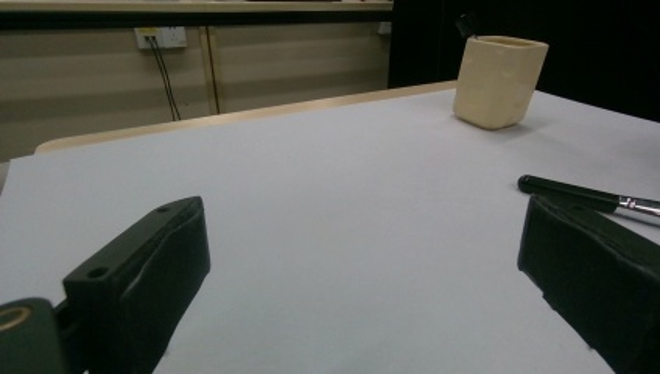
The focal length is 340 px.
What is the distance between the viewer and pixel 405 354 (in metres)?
0.180

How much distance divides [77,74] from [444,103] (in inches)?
50.29

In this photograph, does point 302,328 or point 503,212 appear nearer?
point 302,328

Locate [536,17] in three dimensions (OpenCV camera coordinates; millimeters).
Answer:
(652, -537, 1062)

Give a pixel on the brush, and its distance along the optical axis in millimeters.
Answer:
[584, 194], 304 millimeters

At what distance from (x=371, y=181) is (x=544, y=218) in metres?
0.249

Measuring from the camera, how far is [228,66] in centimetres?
146.5

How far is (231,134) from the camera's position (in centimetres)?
41.5

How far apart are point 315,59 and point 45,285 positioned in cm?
161.7

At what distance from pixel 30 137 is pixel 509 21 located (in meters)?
1.729

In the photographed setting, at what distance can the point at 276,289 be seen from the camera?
21.5 centimetres

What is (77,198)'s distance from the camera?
0.952ft

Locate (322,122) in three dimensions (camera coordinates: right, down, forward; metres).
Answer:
(-0.010, -0.089, 0.461)

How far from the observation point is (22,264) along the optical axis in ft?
0.738

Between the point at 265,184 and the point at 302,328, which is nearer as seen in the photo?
the point at 302,328

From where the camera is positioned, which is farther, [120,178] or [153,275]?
[120,178]

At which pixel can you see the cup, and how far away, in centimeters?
(498,80), 42.2 centimeters

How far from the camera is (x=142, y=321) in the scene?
66 mm

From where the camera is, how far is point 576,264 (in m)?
0.074
